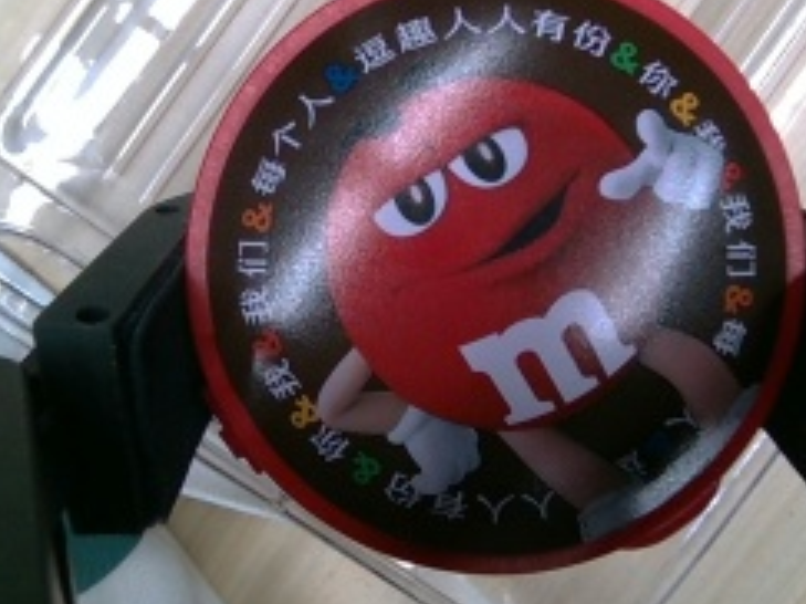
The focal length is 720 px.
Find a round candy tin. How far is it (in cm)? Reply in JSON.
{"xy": [499, 224], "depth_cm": 7.3}
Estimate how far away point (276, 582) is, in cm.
18.4
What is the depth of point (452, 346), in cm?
7.4
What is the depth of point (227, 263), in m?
0.07
